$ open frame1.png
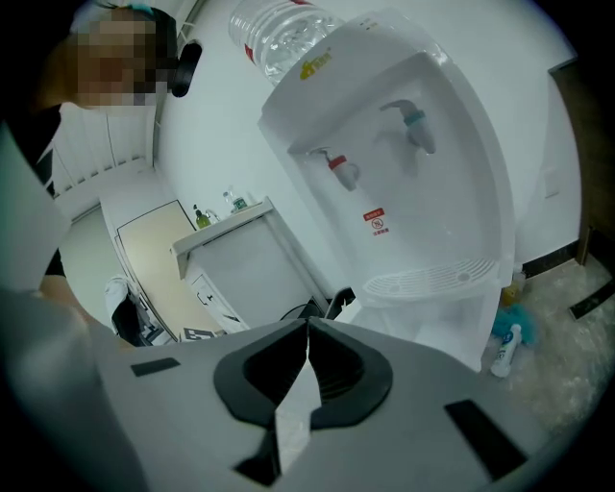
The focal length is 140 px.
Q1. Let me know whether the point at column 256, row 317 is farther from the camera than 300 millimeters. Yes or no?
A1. Yes

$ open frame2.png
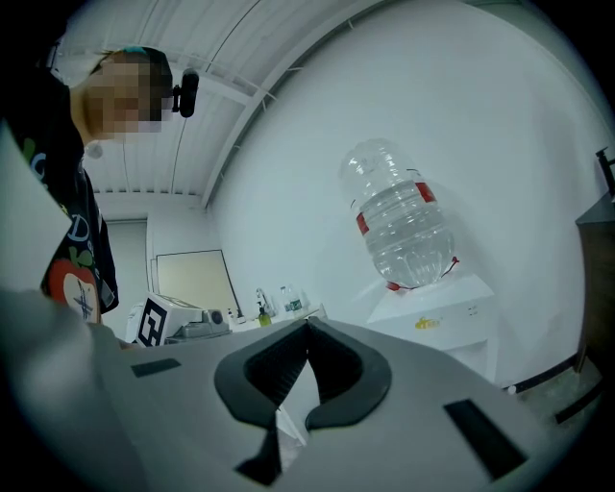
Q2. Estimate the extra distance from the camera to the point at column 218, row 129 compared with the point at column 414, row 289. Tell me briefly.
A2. Close to 924 millimeters.

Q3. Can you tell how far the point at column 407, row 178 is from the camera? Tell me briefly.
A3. Maybe 301 millimeters.

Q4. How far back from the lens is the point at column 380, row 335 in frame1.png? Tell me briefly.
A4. Its depth is about 71 millimeters.

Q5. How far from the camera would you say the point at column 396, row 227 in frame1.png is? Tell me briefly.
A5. 212 millimeters.

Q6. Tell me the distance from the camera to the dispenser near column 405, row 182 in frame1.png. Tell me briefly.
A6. I'd estimate 176 millimeters.

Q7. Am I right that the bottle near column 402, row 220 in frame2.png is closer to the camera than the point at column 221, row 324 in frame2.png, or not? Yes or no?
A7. No

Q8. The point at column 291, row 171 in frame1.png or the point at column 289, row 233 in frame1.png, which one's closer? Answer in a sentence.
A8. Pretty sure it's the point at column 291, row 171 in frame1.png.

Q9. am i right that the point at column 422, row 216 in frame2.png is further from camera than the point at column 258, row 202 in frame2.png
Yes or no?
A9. No

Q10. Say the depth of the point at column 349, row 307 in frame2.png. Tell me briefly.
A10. Looks like 698 millimeters.

